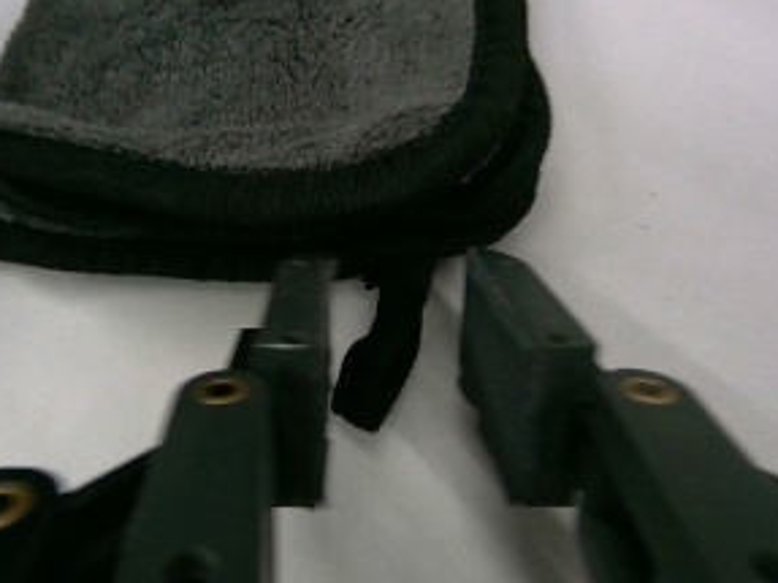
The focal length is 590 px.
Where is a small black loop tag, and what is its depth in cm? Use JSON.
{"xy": [380, 364], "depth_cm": 10.3}
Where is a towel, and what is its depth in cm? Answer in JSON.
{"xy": [248, 55], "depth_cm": 14.0}
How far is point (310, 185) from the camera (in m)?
0.099
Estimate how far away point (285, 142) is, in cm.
11.3
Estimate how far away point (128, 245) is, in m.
0.138
